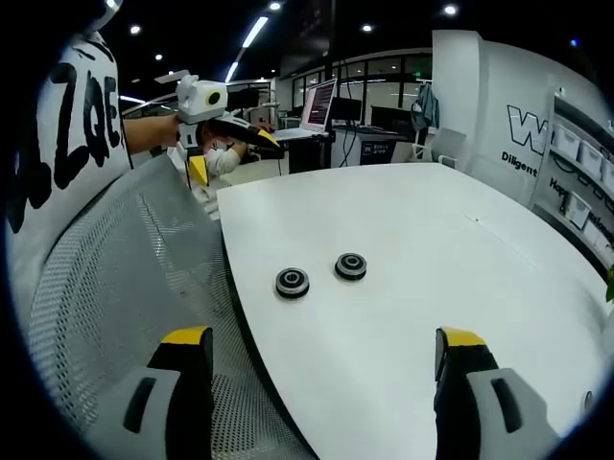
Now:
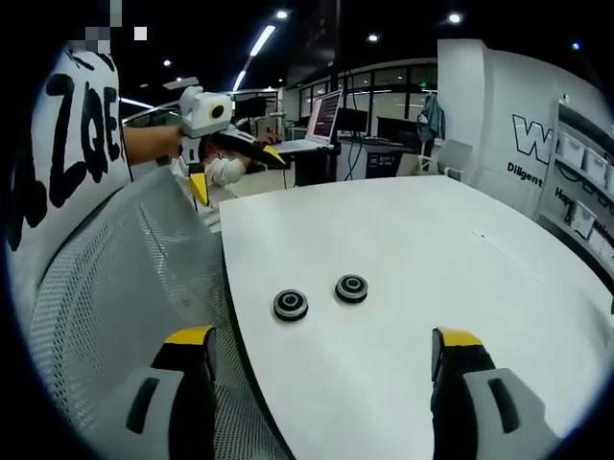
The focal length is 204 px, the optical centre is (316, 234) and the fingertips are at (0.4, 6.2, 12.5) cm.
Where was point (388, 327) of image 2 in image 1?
[387, 304]
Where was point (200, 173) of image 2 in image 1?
[199, 156]
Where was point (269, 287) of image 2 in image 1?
[270, 267]
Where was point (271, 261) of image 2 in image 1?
[271, 242]
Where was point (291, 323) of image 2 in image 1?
[292, 300]
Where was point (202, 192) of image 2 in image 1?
[202, 173]
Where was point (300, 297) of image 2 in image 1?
[301, 275]
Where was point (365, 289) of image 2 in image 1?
[363, 267]
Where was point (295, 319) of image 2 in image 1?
[297, 296]
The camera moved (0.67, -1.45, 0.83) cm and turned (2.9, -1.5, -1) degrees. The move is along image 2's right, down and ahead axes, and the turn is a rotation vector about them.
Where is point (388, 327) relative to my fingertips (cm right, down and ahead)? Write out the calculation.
In image 1: (387, 304)
Lens distortion: too large to triangulate
Depth by eye ≈ 22.7 cm
Right of the camera ≈ 9.0 cm
Down from the camera ≈ 11.7 cm
Offset = (right, down, depth) − fingertips = (9.0, 11.7, 22.7) − (0.4, 6.2, 12.5) = (8.6, 5.5, 10.2) cm
Would closing now pinch that exact spot? no
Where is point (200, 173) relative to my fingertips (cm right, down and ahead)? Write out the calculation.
In image 1: (199, 156)
Lens distortion: too large to triangulate
Depth by eye ≈ 23.4 cm
Right of the camera ≈ -15.8 cm
Down from the camera ≈ -8.2 cm
Offset = (right, down, depth) − fingertips = (-15.8, -8.2, 23.4) − (0.4, 6.2, 12.5) = (-16.2, -14.4, 10.9) cm
Would closing now pinch that exact spot? no
